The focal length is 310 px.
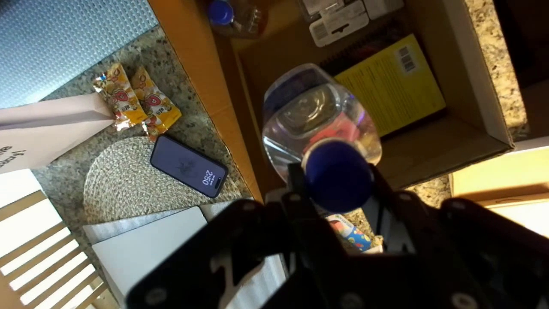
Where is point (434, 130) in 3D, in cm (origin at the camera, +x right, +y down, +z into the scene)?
(25.5, -4.0, 51.0)

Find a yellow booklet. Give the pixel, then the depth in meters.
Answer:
(392,85), 0.552 meters

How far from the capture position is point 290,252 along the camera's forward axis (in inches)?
4.45

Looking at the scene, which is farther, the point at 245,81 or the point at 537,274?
the point at 245,81

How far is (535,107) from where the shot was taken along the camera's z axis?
23.91 inches

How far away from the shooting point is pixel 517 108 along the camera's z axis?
0.567 meters

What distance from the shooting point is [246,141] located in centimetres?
48.6

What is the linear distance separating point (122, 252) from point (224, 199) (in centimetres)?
28.0

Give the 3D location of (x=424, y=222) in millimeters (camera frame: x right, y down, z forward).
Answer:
(49, 22, 104)

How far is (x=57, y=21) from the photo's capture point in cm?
159.3

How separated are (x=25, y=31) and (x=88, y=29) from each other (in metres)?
0.381

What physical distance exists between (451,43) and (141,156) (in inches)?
21.74

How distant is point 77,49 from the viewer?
1.620 m

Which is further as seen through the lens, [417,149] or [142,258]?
[142,258]

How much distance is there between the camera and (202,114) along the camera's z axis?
568 mm

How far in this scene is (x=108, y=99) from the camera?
1.858ft

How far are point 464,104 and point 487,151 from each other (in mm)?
110

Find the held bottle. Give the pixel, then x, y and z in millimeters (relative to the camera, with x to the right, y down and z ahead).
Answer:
(296, 103), at (13, -33, 200)

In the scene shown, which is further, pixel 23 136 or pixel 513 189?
pixel 513 189
